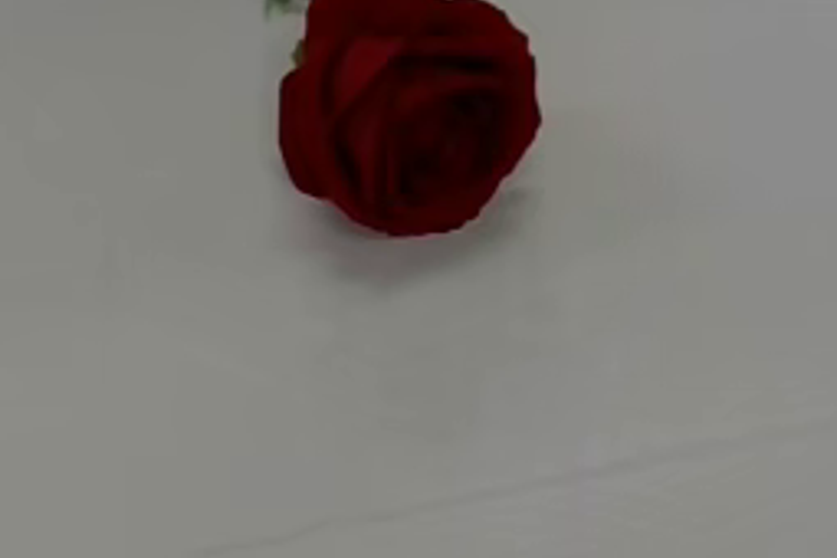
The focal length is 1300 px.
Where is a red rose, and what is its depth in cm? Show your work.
Position in the image: (392, 103)
Edges: (304, 51), (519, 164)
Apparent size = √((519 - 304)² + (164 - 51)²) = 243 px
True size ≈ 8.3 cm
Depth = focal length · true size / apparent size = 1300 · 8.3 / 243 = 44.4 cm
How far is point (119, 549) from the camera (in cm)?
41.4
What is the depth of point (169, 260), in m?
0.466
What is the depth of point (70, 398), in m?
0.443
